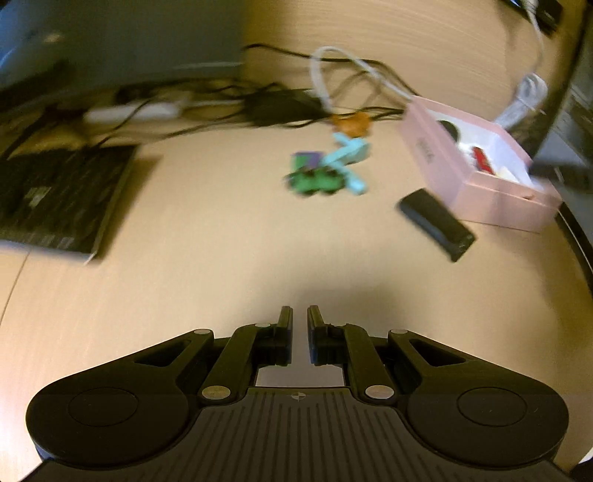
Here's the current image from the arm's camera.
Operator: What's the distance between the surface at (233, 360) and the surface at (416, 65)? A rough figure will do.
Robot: roughly 48 cm
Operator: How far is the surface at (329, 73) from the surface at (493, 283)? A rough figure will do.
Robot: roughly 38 cm
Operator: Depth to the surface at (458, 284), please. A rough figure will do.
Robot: roughly 22 cm
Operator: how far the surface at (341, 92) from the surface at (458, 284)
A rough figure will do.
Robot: roughly 35 cm
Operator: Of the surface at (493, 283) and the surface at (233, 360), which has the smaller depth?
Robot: the surface at (233, 360)
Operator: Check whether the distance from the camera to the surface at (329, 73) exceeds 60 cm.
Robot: no
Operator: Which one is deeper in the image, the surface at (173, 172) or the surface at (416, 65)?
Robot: the surface at (416, 65)
